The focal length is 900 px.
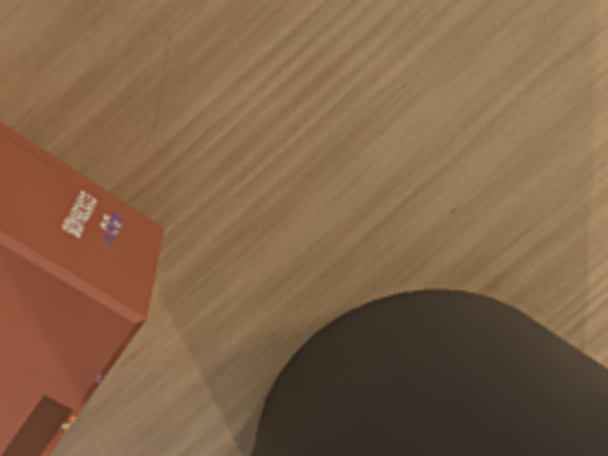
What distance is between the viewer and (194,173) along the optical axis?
0.125 m

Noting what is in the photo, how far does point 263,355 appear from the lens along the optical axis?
133 millimetres

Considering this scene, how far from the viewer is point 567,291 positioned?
0.134 m

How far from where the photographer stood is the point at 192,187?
0.411 ft

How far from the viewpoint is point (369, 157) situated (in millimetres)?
126
